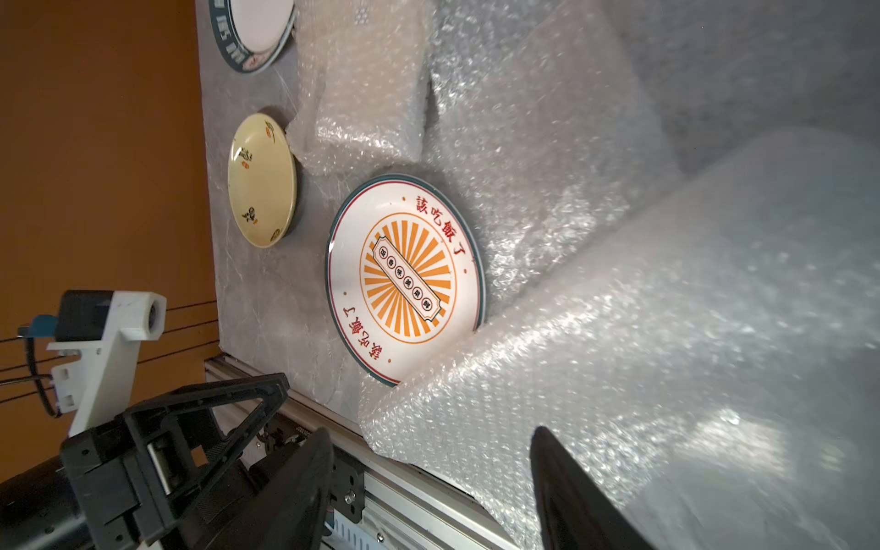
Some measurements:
<question>How much up-down offset separates the bubble wrap seen at [355, 129] from the TCP's approach line in the tool frame (metres)? Answer in a sentence.</question>
<answer>For the arm to point straight at the bubble wrap seen at [355, 129], its up/down shift in the gripper's own frame is 0.072 metres up.</answer>
<question>Give the lateral move that would center the gripper on the bubble wrap seen at [355, 129]. In metres, please. Answer in a sentence.</question>
<answer>To line the gripper up with the bubble wrap seen at [355, 129], it needs to move 0.061 metres left.</answer>
<question>Report the cream dinner plate seen at [261, 174]'s offset above or below the gripper's aim line in the gripper's own frame. In metres, please. Answer in a sentence.</question>
<answer>On the wrist cam picture, the cream dinner plate seen at [261, 174] is away from where the fingers aim, vertically, by 0.009 metres up.</answer>
<question>How far in the gripper's pointing direction does the cream dinner plate seen at [261, 174] lie beyond the fingertips (metres)? Answer in a sentence.</question>
<answer>Counting only the direction the gripper points, the cream dinner plate seen at [261, 174] is ahead of the jaw tips by 0.360 metres.</answer>
<question>Gripper aimed at the white orange-sunburst plate seen at [404, 268], within 0.02 metres? (yes/no)</question>
<answer>No</answer>
